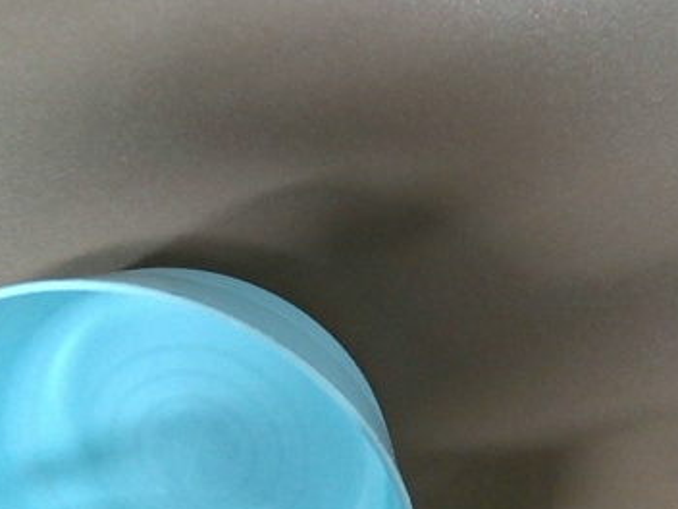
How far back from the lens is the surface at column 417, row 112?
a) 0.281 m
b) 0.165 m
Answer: b
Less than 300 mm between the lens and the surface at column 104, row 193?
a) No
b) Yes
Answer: b
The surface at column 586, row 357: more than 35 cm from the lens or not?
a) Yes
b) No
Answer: b
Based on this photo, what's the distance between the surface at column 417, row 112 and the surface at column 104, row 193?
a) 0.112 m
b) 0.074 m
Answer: b
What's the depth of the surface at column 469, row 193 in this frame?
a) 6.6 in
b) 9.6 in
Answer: a
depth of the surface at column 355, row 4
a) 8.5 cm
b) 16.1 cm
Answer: b
